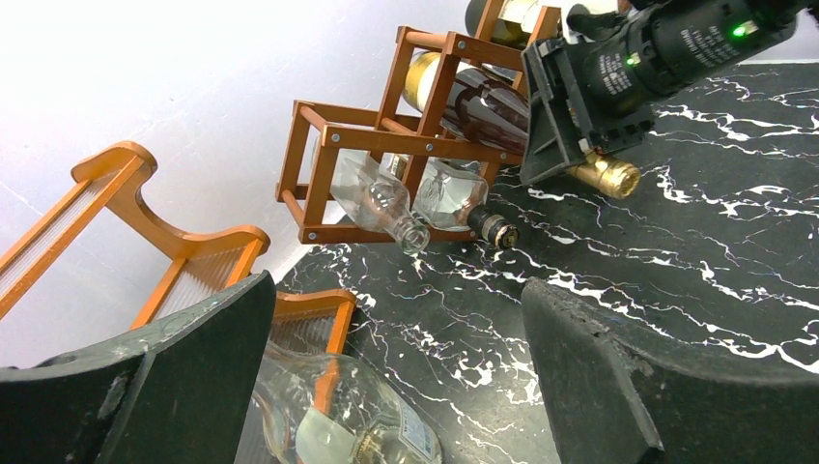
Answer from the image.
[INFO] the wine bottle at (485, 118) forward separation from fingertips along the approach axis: 292 millimeters.
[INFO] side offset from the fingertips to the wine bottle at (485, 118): Right by 89 millimeters.
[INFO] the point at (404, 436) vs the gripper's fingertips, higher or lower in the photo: Lower.
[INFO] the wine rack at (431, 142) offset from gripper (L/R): Right by 33 millimeters.
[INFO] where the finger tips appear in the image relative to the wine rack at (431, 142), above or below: Below.
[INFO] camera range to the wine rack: 439 millimeters.
